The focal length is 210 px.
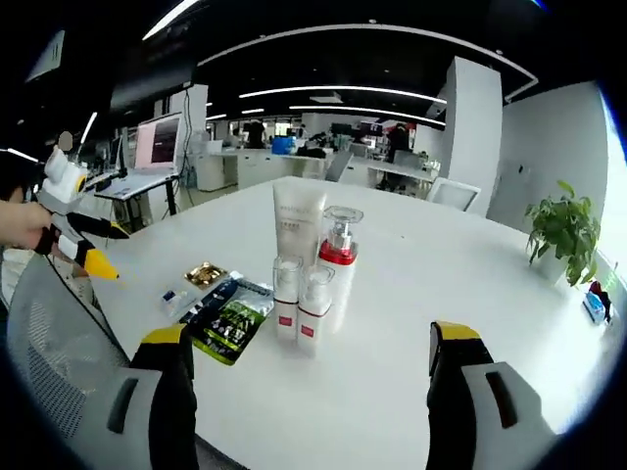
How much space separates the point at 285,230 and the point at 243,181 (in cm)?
302.4

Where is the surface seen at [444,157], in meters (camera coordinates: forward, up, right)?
(2.318, 1.104, 1.876)

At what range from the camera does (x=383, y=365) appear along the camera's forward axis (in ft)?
0.69

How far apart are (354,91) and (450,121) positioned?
130.07 inches

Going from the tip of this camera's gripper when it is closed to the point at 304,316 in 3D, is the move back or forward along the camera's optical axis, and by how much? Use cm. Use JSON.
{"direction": "forward", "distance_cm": 6.9}

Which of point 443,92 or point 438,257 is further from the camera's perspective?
point 443,92

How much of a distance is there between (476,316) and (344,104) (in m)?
6.13

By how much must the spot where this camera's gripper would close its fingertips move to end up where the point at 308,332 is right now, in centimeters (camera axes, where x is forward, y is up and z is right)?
(7.6, -4.7, -1.4)

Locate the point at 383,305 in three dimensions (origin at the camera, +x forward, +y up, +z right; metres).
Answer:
(0.312, -0.115, 0.120)

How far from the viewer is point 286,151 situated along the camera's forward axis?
2691 mm

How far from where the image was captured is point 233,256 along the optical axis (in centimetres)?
42.1

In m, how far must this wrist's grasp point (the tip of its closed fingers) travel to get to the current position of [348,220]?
0.10

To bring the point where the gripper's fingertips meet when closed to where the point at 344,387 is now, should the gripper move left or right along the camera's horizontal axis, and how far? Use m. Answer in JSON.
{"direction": "right", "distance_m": 0.027}

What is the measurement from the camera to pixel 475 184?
2.02 metres

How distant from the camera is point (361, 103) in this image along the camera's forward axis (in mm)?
4823

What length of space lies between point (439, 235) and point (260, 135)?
14.365ft

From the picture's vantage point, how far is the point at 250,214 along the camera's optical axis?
25.22 inches

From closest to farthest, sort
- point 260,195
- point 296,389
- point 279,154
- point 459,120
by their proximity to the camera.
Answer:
point 296,389
point 260,195
point 459,120
point 279,154

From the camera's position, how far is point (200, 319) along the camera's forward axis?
255 mm

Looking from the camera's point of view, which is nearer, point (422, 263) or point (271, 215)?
point (422, 263)

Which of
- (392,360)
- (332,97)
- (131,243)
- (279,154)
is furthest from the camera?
(332,97)

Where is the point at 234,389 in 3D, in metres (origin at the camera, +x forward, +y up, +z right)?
(0.173, -0.171, -0.084)

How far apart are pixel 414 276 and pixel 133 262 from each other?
2.059 feet

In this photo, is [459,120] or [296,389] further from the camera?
[459,120]

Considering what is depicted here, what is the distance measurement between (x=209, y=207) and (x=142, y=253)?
0.34 m

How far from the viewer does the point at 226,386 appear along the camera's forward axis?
0.571 ft

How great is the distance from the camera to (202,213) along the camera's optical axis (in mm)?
633
